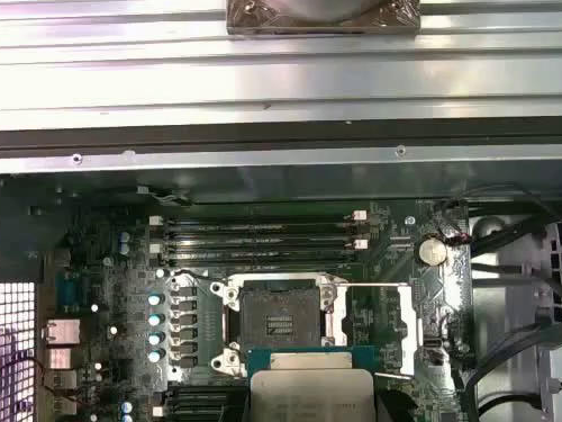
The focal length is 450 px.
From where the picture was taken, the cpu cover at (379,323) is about thirty-two centimetres away.
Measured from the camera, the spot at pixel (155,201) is thirty-three centimetres away.
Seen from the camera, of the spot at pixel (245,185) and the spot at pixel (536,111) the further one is the spot at pixel (536,111).
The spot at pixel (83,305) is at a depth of thirty-three centimetres.
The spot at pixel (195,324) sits thirty-three centimetres from the camera.
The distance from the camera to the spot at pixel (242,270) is thirty-three centimetres.
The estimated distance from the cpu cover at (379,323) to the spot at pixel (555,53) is twenty-six centimetres.
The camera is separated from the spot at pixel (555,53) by thirty-six centimetres.
